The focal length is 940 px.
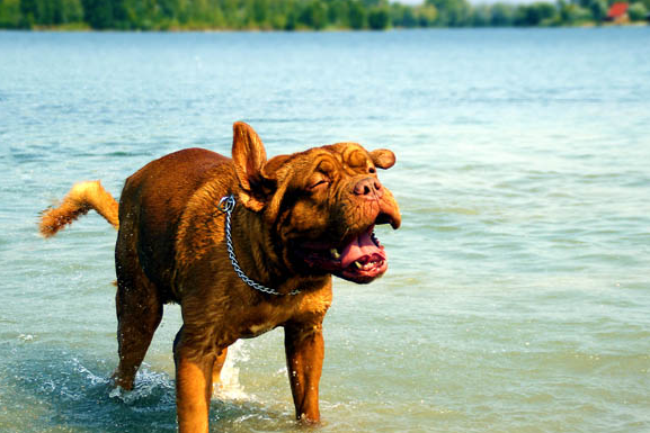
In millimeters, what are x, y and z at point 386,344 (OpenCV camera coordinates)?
(489, 1013, 7363)

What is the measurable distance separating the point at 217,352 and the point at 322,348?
618 mm

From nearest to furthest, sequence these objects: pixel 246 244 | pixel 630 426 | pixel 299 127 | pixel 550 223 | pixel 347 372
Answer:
pixel 246 244 < pixel 630 426 < pixel 347 372 < pixel 550 223 < pixel 299 127

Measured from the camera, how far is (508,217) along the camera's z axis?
11969 millimetres

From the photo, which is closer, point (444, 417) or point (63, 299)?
point (444, 417)

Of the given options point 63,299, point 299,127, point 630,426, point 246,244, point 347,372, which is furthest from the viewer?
point 299,127

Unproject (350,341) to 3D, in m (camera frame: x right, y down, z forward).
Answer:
(0.21, 1.00, 7.48)

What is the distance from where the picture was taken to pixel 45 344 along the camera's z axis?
741 centimetres

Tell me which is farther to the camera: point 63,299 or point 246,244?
point 63,299

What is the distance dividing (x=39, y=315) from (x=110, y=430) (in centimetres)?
252

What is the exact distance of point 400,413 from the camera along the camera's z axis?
19.9 feet

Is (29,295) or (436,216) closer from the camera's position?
(29,295)

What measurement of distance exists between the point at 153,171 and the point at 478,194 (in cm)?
852

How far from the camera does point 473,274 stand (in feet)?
30.4

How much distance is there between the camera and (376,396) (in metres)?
6.37

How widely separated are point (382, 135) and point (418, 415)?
15769mm

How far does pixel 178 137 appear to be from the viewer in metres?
20.1

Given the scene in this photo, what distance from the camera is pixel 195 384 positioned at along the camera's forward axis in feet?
16.1

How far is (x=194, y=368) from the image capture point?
16.1ft

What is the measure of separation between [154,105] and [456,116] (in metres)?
9.41

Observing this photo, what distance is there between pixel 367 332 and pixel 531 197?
6.32m

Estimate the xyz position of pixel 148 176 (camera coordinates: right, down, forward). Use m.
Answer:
(-1.08, -0.25, 5.71)

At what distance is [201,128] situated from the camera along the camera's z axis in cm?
2218
